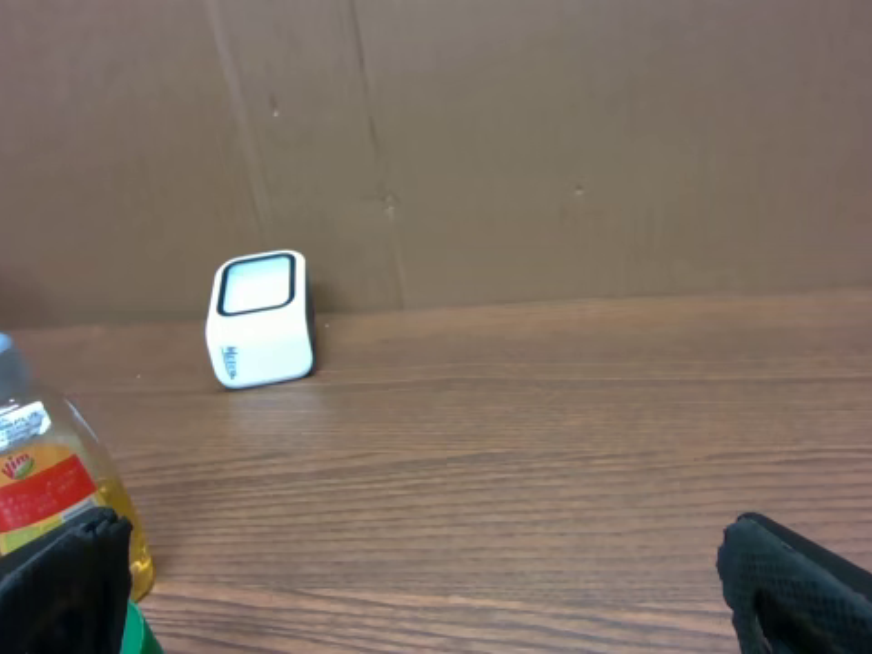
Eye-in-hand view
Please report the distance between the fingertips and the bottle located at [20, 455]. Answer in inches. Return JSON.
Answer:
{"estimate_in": 10.5}
